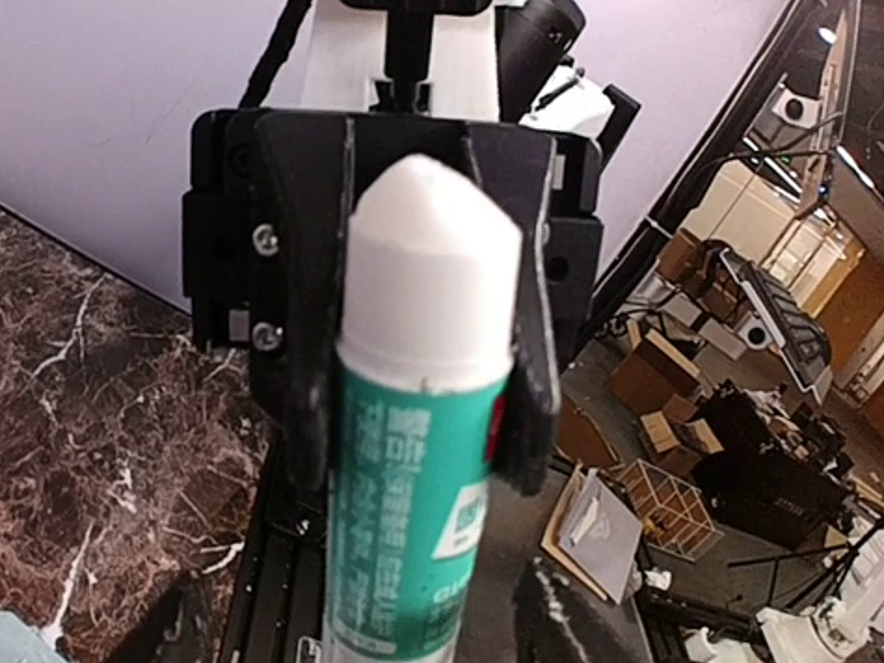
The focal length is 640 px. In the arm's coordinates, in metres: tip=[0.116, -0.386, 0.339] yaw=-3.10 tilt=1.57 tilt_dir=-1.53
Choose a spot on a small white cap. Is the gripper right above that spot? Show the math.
Small white cap: at (432, 244)
Going straight down, the gripper lands at: (368, 596)
Offset right in the picture: about -0.025 m (measured in the arm's xy plane; from this camera angle, the point appears right of the landing spot)
Offset up in the picture: about 0.000 m
Picture right, in the arm's axes = (cos(yaw), sin(yaw)) = (cos(-3.10), sin(-3.10)) = (-0.999, -0.042)
Picture up, in the arm's axes = (-sin(yaw), cos(yaw)) = (0.042, -0.999)
Move = offset right * picture right + offset up * picture up = -0.025 * (-0.999, -0.042) + 0.000 * (0.042, -0.999) = (0.025, 0.001) m
Target = tip + move = (0.116, -0.386) + (0.025, 0.001) = (0.141, -0.385) m
Length of the move = sqrt(0.025^2 + 0.001^2) = 0.025 m
Lined up (within 0.02 m)? 0.025 >= 0.02, so no
